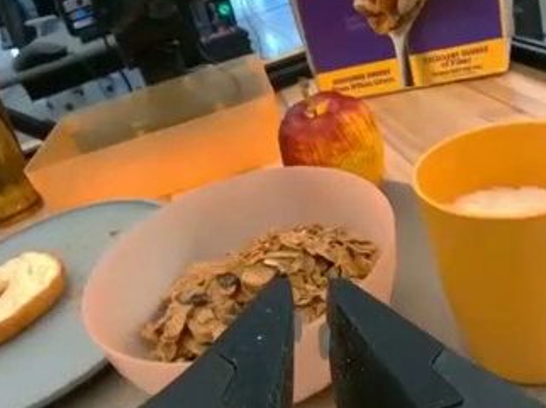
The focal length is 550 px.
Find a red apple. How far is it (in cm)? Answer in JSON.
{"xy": [328, 134], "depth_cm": 38.3}
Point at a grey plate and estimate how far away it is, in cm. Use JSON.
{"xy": [16, 378], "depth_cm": 35.7}
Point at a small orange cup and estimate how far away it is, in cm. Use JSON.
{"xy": [524, 263], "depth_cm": 20.2}
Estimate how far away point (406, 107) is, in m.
0.563
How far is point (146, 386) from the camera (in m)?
0.253
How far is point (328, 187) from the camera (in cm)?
33.8
